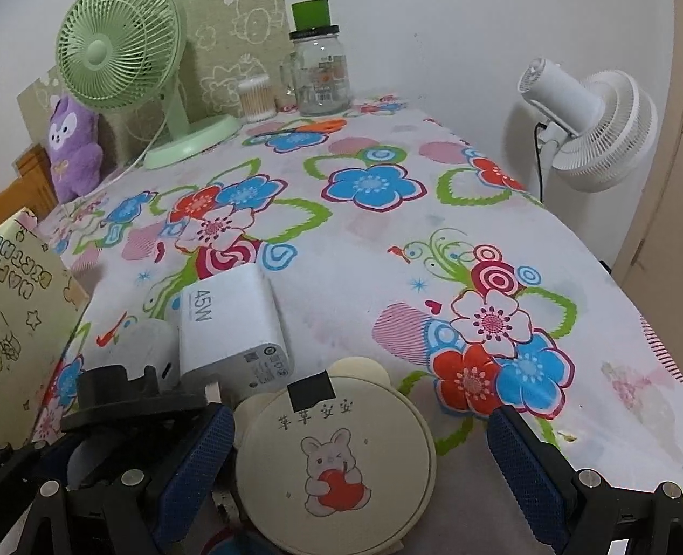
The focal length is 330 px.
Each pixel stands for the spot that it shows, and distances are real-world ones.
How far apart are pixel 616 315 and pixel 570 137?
53.6 centimetres

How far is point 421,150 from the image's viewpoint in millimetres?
308

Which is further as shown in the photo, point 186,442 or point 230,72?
point 230,72

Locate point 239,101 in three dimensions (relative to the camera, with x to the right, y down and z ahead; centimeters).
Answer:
(-19.2, -33.4, 54.1)

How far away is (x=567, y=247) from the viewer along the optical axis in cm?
18.1

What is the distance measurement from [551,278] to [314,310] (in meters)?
0.135

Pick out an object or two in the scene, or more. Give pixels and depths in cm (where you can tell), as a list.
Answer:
- earbud case [147,346]: 14.0 cm
- charger [228,330]: 13.3 cm
- caster [121,395]

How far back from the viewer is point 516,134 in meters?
0.654

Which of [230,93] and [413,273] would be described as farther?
[230,93]

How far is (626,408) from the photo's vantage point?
98 mm

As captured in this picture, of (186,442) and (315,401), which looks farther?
(315,401)

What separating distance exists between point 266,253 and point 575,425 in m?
0.195

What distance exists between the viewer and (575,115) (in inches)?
17.33

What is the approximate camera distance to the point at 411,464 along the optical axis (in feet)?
0.318

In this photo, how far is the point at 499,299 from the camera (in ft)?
0.512

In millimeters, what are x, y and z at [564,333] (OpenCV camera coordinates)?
(109, 25, 134)

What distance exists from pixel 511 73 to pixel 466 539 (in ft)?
2.573

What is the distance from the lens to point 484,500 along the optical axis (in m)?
0.089
